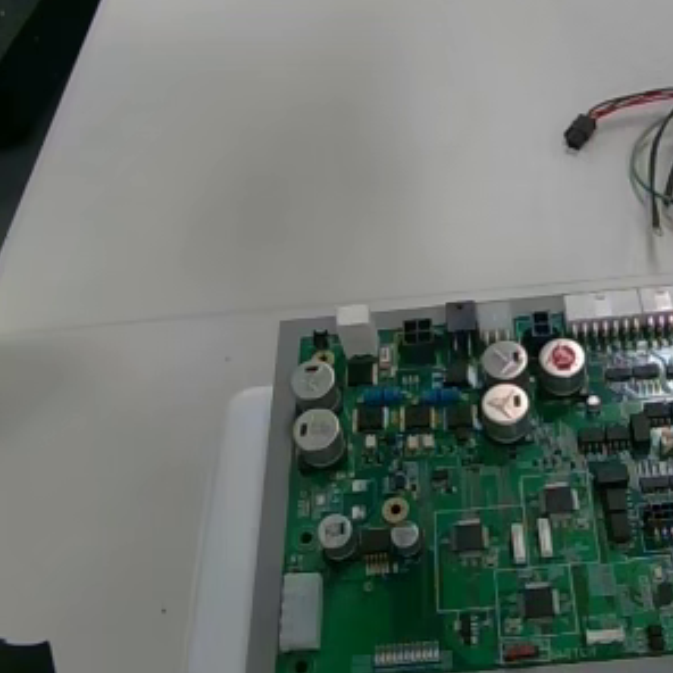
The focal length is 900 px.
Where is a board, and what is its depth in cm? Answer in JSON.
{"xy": [412, 521], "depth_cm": 32.5}
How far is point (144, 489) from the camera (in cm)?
49.7
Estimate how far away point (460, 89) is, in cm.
71.6
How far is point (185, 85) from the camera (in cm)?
75.3
